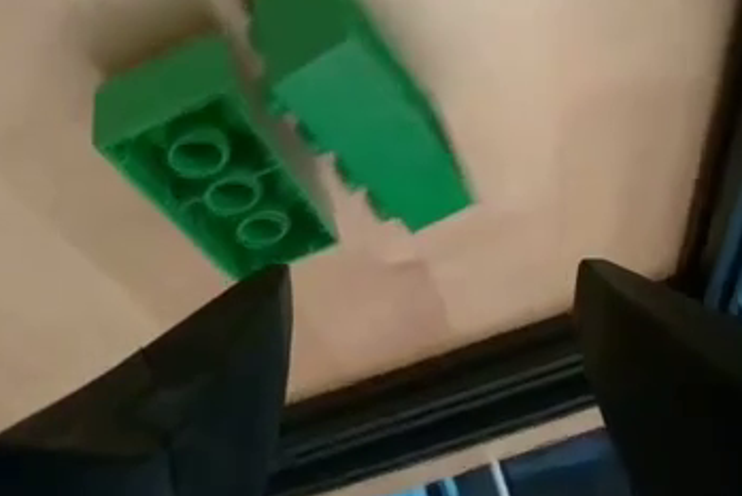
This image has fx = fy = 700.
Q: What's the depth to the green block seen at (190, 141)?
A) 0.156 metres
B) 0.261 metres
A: A
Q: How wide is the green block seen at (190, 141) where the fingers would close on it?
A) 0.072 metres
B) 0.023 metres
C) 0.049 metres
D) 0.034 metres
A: D
